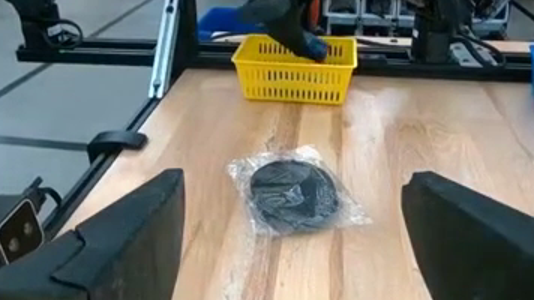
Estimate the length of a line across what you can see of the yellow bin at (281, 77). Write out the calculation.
Actual size ≈ 14.3 cm
Edge pixels: (235, 67), (352, 71)
Size in pixels = sqrt((352 - 235)^2 + (71 - 67)^2) = 117 px
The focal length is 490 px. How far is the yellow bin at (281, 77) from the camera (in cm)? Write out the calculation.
Distance from the camera = focal length * actual size / size in pixels = 490 * 14.3 / 117 = 59.9 cm
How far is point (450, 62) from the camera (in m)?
0.692
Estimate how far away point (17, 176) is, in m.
1.899
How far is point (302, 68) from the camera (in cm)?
59.5
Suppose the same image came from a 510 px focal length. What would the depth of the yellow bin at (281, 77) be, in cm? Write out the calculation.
Distance from the camera = focal length * actual size / size in pixels = 510 * 14.3 / 117 = 62.3 cm
